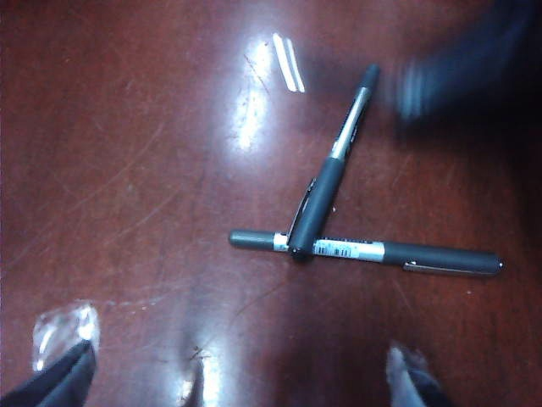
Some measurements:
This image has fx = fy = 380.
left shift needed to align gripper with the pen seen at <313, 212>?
No.
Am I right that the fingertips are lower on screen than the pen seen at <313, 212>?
Yes.
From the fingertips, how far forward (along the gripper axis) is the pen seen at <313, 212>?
0.102 metres.
